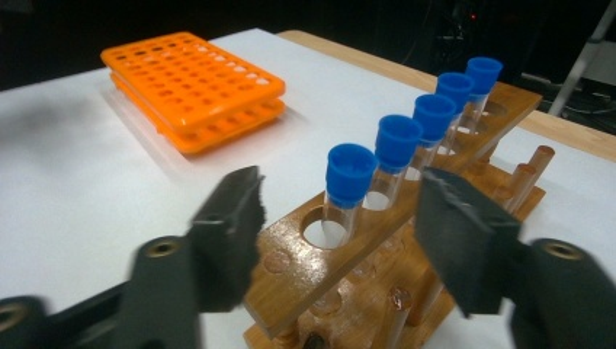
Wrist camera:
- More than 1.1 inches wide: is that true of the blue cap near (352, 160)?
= No.
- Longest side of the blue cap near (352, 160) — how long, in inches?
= 1
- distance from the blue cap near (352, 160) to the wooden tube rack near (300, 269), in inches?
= 2
